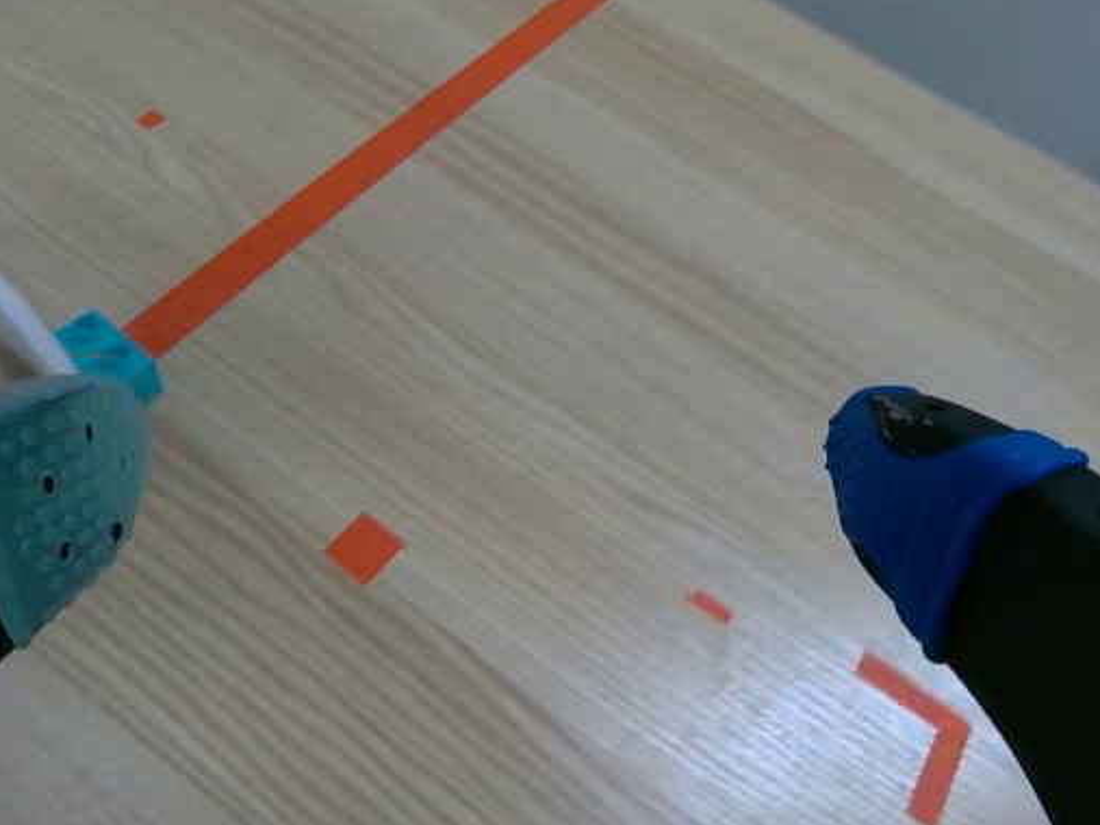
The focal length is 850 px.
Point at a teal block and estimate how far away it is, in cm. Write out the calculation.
Location: (111, 354)
Endpoints: (69, 322), (154, 399)
Apparent span = √((154 − 69)² + (399 − 322)²) = 115 px
True span ≈ 3.9 cm
Depth = focal length × true span / apparent span = 850 × 3.9 / 115 = 28.8 cm
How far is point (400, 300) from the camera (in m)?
0.336
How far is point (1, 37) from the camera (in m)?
0.368
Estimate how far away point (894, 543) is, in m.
0.097
